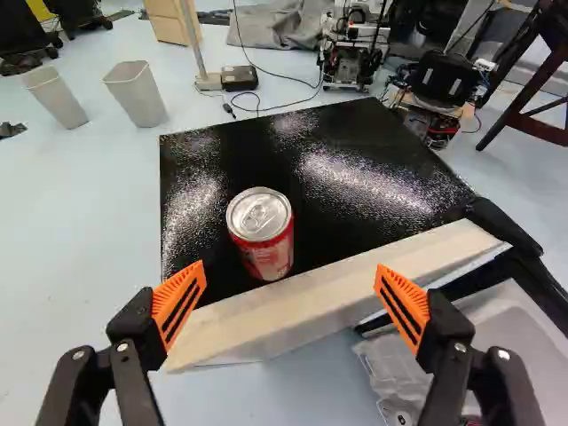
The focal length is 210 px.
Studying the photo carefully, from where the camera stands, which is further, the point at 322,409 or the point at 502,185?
the point at 502,185

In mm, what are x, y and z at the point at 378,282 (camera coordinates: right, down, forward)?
(72, 51, 179)

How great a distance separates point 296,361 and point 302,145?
873mm

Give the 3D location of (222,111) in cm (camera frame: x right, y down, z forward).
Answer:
(-63.8, -99.6, 191.6)

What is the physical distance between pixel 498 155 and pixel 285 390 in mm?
2166

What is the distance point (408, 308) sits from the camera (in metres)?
0.131

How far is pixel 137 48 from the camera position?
2.716 meters

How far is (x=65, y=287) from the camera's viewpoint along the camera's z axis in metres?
1.016

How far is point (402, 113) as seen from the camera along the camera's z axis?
1.536 m

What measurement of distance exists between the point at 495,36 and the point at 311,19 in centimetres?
194.7

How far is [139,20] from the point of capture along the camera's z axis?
3.409 m

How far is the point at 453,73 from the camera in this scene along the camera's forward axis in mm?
1158

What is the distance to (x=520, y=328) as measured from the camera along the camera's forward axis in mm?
287

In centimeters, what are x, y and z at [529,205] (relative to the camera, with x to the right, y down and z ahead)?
(156.9, -10.7, 137.8)

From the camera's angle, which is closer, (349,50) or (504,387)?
(504,387)

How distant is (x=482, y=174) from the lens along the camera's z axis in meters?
1.522

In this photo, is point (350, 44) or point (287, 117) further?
point (350, 44)

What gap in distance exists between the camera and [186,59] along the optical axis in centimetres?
252.3

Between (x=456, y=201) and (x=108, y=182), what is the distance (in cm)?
185.1

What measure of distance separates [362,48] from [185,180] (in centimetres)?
220.7

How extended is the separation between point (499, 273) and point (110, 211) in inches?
67.59

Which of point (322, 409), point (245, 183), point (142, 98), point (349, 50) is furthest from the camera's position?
point (349, 50)

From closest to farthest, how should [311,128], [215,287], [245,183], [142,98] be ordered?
[215,287] → [245,183] → [311,128] → [142,98]
